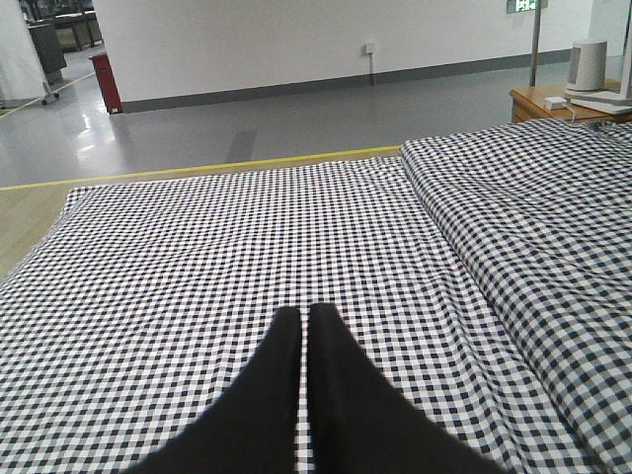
**Which one's nearer, the spot at [480, 173] or the spot at [586, 412]?**
The spot at [586, 412]

**Which one's nearer, the spot at [126, 446] or the spot at [127, 200]?**
The spot at [126, 446]

**Which one's nearer, the spot at [35, 192] or the spot at [346, 375]?**
The spot at [346, 375]

**Estimate depth: the spot at [225, 402]. A rough figure will do.**
8 centimeters

